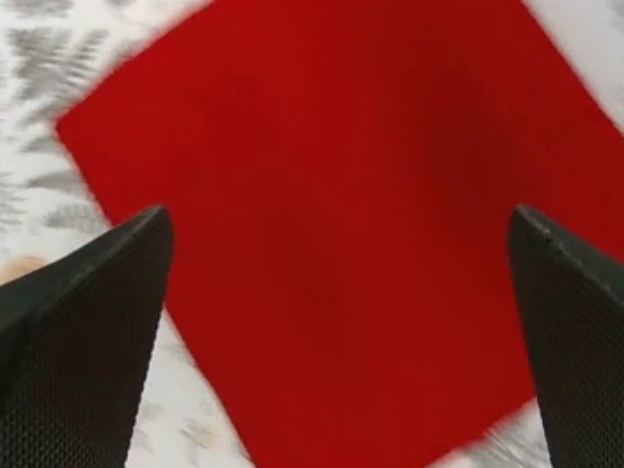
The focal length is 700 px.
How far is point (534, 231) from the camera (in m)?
0.131
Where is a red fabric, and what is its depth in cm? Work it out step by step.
Pixel: (341, 128)
Opposite edges: (176, 323), (563, 60)
Size in the image = sqrt((563 - 176)^2 + (323 - 60)^2) = 468 px
Real size: about 21.1 cm
Distance = focal length * real size / size in the image = 700 * 21.1 / 468 = 31.6 cm
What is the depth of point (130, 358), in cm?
12.2
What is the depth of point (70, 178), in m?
0.351
